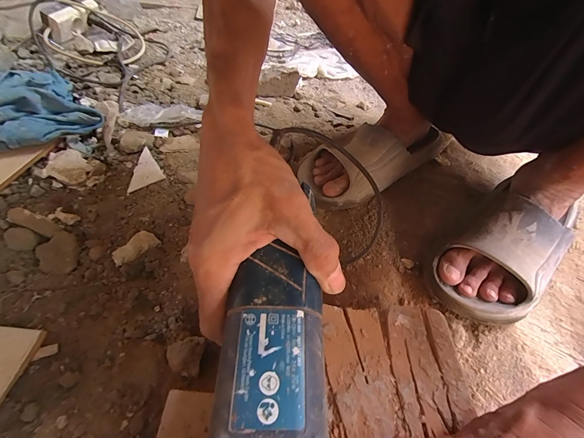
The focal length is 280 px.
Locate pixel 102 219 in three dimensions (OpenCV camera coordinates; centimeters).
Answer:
(-26.8, 0.1, 39.7)

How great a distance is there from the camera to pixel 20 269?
0.33 meters

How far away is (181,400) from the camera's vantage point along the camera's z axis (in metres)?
0.25

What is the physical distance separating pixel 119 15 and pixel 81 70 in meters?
0.43

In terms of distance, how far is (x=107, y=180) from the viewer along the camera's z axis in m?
0.43

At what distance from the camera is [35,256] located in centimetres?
35.5

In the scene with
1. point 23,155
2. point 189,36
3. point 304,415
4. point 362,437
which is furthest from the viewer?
point 189,36

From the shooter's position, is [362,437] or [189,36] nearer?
[362,437]

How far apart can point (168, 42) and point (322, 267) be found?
2.968 feet

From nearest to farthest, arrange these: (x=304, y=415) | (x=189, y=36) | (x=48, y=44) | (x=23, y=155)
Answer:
(x=304, y=415), (x=23, y=155), (x=48, y=44), (x=189, y=36)

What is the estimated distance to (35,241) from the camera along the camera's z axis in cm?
36.2

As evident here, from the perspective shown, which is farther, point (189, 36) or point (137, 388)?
point (189, 36)

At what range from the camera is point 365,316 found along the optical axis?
264 millimetres

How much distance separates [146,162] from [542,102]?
0.51 metres

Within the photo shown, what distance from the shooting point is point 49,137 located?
43.1cm

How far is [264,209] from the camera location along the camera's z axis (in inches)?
7.05

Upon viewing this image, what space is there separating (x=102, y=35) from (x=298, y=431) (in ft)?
3.37

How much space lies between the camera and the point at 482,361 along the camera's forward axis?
316 millimetres

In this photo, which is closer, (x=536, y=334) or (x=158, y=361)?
(x=158, y=361)

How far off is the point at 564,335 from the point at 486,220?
16.4 cm

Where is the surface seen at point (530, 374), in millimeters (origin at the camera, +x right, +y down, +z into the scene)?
(258, 168, 303)

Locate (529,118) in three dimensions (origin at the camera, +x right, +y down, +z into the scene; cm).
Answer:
(23.4, -9.9, 27.7)

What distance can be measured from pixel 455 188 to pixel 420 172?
0.07 m
